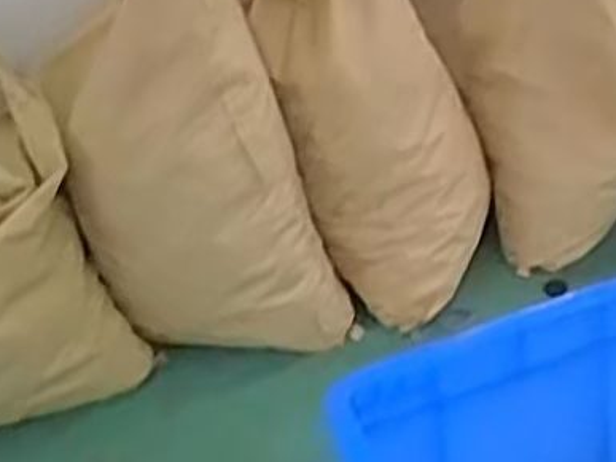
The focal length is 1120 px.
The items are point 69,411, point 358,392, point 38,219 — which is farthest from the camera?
point 69,411

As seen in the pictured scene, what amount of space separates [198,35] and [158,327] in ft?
1.604

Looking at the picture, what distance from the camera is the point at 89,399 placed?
1.761m

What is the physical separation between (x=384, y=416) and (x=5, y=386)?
113.4cm

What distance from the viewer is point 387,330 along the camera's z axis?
1815 millimetres

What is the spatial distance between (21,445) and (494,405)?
3.858ft

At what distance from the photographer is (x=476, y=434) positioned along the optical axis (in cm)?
75.8

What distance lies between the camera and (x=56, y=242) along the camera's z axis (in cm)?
164.3

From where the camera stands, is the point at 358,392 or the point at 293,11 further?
the point at 293,11

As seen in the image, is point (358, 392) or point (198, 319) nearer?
point (358, 392)

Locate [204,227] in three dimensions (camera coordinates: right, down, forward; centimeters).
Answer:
(-15.4, -0.7, 169.4)

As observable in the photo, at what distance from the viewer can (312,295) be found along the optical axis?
5.788ft

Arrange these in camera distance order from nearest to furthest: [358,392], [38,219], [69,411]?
[358,392]
[38,219]
[69,411]

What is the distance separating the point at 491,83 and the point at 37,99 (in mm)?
770

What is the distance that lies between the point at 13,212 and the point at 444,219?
0.646 m

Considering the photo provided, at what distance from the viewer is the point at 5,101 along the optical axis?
5.412 feet

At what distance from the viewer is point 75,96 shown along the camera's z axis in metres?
1.598

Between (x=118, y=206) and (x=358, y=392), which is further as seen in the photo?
(x=118, y=206)

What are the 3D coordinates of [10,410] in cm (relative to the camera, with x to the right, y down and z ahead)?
(-44.4, 26.7, 173.8)

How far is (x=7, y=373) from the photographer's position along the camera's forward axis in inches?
67.27

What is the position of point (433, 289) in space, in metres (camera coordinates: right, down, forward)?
(0.192, 0.089, 1.699)

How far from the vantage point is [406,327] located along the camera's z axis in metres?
1.759

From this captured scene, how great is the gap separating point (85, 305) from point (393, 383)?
1.081 meters
